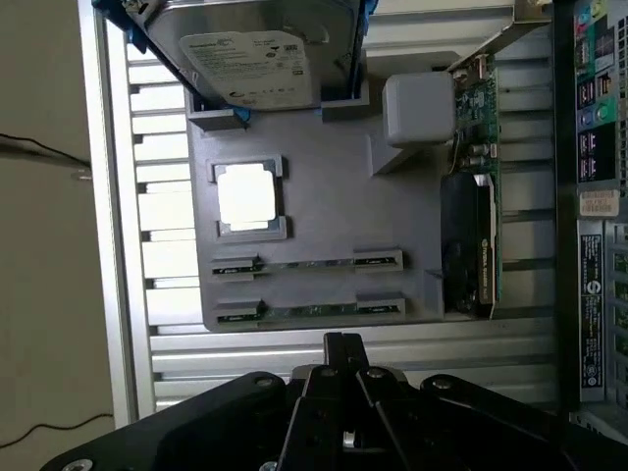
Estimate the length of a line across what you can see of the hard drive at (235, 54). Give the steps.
Actual size ~ 10.4 cm
Endpoints: (164, 54), (359, 54)
Size in pixels = 359 - 164 = 195 px
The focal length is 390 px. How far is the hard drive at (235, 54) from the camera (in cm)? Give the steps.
Depth = focal length * actual size / size in pixels = 390 * 10.4 / 195 = 20.8 cm
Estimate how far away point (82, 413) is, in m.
1.244
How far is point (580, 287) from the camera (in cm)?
29.4
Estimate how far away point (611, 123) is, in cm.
25.2
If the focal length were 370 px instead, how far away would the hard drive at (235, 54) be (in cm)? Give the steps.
Depth = focal length * actual size / size in pixels = 370 * 10.4 / 195 = 19.7 cm
